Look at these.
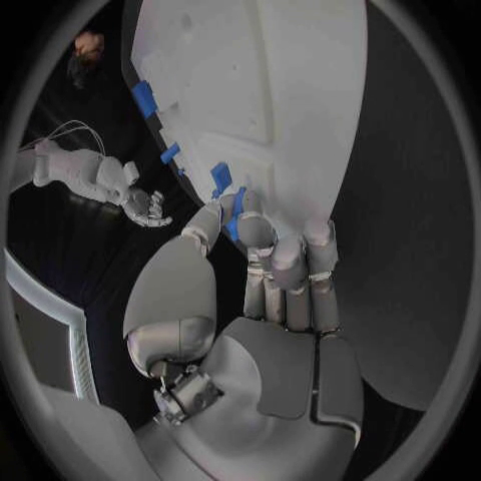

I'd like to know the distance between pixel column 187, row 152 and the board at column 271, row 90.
19.3 centimeters
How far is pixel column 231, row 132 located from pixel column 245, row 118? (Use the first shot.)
2.4 centimeters
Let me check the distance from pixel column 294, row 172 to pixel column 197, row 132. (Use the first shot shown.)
13.9 centimeters
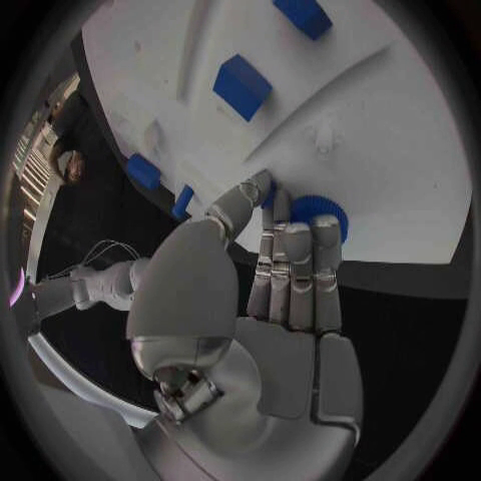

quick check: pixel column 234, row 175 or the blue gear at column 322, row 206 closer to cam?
the blue gear at column 322, row 206
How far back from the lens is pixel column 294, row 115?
6.0 centimeters
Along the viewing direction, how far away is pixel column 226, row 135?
8.6 centimeters
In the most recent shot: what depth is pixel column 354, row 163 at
6.1 centimeters
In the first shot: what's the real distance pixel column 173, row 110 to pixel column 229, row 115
14.7 centimeters
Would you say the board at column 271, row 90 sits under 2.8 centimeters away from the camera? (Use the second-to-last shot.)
no
